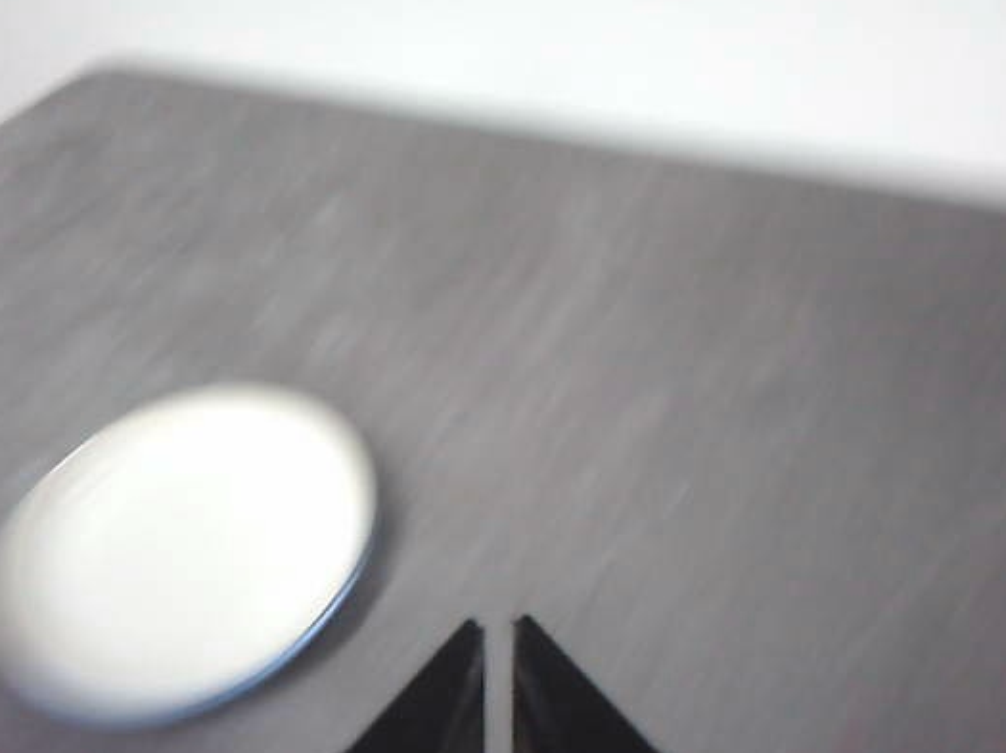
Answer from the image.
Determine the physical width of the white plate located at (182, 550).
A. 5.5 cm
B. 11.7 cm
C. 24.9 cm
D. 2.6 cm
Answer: C
